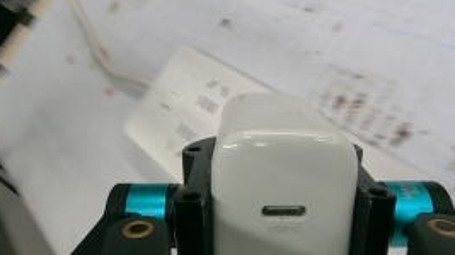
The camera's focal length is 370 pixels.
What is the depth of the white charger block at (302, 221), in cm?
8.0
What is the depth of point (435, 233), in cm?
6.9
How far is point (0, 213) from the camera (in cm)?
170.8
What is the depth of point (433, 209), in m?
0.084
